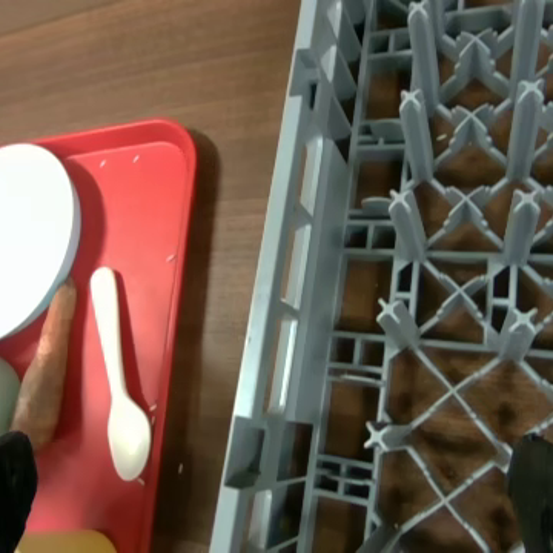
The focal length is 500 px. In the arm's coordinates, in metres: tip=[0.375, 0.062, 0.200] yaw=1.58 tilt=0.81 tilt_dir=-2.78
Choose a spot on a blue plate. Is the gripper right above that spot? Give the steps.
Blue plate: pixel (0, 238)
Spot straight below the gripper: (385, 447)
Offset right in the image ≈ -0.335 m
Offset up in the image ≈ 0.172 m
Image right, in the arm's axes = (cos(yaw), sin(yaw)) = (cos(1.58), sin(1.58)) = (-0.009, 1.000)
Image up, in the arm's axes = (-sin(yaw), cos(yaw)) = (-1.000, -0.009)
Move = offset right · image right + offset up · image up = -0.335 · (-0.009, 1.000) + 0.172 · (-1.000, -0.009) = (-0.169, -0.337) m
New position = tip + move = (0.375, 0.062) + (-0.169, -0.337) = (0.206, -0.275) m
Length of the move = √((-0.169)² + (-0.337)²) = 0.377 m
Lined up (within 0.02 m)? 0.377 ≥ 0.02, so no
